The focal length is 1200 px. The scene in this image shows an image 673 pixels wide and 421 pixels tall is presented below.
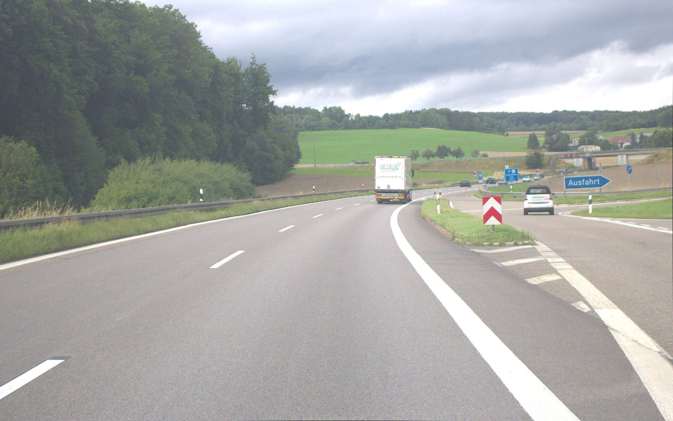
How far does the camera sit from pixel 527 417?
26.2 ft

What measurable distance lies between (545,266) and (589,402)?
46.9 ft

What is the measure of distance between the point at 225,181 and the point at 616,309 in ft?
172

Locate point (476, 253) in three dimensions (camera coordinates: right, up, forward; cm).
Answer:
(319, -106, 2695)

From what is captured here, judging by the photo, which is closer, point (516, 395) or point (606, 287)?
point (516, 395)

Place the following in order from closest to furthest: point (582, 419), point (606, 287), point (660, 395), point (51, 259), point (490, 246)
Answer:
point (582, 419) → point (660, 395) → point (606, 287) → point (51, 259) → point (490, 246)

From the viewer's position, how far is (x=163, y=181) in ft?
186

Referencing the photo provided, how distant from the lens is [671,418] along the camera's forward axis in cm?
800

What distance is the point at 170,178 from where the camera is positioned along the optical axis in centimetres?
5726

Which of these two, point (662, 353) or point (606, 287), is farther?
point (606, 287)

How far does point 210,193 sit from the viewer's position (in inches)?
2151

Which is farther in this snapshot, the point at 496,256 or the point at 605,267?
the point at 496,256

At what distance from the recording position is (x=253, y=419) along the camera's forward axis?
7866 millimetres

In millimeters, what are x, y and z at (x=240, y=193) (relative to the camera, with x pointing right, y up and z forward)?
(-5331, 714, 68685)

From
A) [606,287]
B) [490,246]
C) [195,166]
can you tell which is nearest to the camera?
[606,287]

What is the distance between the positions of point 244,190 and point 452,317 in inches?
2268

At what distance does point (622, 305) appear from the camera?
15.3m

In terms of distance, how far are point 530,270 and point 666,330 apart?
910 cm

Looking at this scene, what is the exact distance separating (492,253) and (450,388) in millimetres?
18057

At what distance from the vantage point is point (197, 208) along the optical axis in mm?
48018

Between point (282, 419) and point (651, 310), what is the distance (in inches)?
315

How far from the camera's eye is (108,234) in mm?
31648

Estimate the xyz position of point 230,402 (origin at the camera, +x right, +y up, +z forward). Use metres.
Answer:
(-0.75, -1.40, 8.64)
